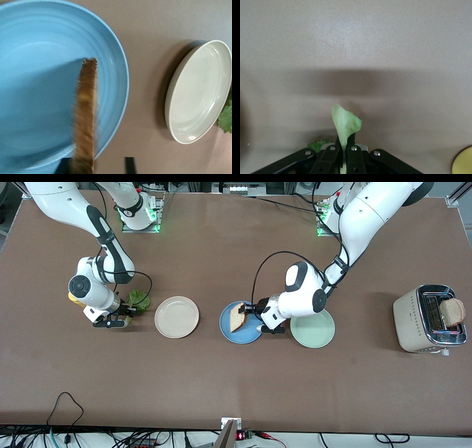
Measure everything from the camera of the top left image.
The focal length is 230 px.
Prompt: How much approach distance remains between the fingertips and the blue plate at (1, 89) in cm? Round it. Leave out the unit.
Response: 5

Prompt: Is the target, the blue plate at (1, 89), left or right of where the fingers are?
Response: left

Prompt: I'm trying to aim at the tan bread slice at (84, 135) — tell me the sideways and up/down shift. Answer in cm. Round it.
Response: left by 1, up by 3

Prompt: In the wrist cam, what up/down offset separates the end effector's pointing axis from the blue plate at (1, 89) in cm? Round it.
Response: up by 5

